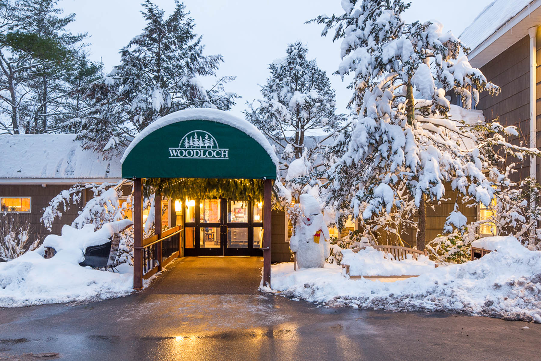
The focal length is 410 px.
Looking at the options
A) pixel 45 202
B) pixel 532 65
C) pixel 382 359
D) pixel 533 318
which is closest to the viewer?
pixel 382 359

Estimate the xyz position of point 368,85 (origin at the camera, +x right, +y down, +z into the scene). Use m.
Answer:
(2.18, -2.10, 9.04)

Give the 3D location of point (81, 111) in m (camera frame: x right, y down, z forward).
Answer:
(-10.21, -3.74, 22.06)

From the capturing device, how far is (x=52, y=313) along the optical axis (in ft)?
22.3

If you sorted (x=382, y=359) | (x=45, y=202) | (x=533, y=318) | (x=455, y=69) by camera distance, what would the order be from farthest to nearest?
(x=45, y=202) → (x=455, y=69) → (x=533, y=318) → (x=382, y=359)

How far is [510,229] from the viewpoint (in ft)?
33.1

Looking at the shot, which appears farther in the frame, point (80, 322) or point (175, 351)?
point (80, 322)

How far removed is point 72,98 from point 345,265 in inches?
812

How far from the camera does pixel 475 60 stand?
39.3 feet

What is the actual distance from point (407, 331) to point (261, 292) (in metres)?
3.34

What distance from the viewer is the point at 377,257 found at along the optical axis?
896cm

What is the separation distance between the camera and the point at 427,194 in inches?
320

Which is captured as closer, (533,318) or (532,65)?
(533,318)

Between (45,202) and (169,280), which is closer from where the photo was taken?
(169,280)

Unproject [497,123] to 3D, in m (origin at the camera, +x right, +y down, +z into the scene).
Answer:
(4.81, -1.20, 8.64)

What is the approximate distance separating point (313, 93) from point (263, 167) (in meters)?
5.52

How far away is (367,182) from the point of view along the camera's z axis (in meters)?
9.10

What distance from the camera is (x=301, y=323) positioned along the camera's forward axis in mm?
6207

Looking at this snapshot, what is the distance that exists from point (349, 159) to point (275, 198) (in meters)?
2.77

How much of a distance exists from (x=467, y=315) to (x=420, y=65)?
15.3 feet

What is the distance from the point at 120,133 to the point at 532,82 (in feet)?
39.1

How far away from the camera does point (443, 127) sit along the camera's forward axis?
953 centimetres

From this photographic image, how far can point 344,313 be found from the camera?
6652mm
